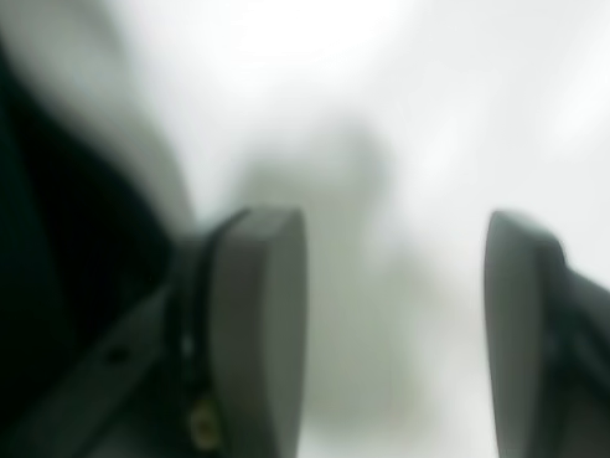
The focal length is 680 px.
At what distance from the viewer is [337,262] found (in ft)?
0.558

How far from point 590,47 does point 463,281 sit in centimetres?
7.1

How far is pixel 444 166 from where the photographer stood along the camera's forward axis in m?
0.172

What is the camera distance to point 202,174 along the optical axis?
0.175 meters

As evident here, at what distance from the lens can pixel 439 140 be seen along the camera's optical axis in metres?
0.174

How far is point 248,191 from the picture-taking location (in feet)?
0.572

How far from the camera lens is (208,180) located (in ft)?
0.574

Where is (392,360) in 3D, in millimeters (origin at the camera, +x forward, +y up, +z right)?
(165, -33, 22)

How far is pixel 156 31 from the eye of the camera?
18.3 cm

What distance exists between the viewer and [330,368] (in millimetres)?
166

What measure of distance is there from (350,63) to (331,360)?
0.075m

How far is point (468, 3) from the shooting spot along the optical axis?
180 mm

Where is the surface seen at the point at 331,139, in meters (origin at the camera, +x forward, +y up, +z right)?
(0.175, 0.022, 0.007)

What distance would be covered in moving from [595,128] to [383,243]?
0.064 meters

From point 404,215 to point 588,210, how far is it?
0.156ft

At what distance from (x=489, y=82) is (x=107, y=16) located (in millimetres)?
98

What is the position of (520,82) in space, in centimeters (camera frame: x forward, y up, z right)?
(17.5, 3.8, 5.6)
